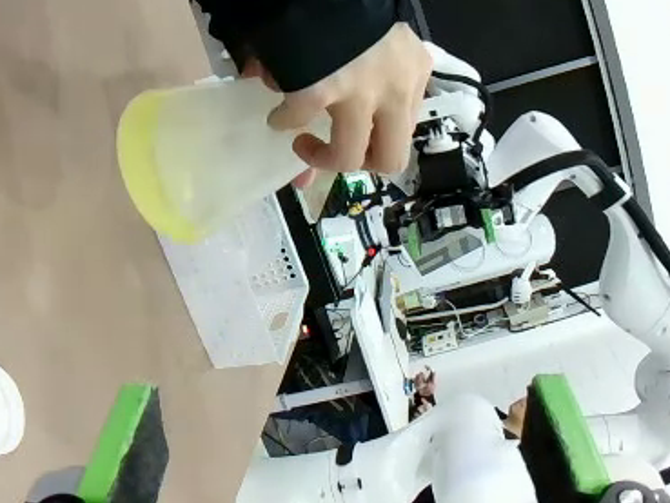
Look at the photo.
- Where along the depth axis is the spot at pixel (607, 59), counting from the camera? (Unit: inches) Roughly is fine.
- 151 in
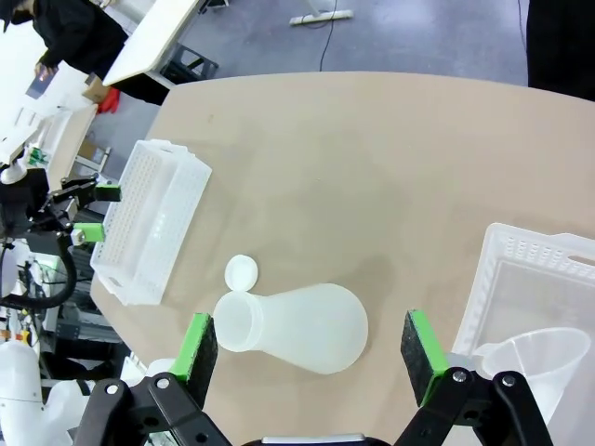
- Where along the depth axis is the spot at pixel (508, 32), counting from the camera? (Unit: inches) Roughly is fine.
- 48 in
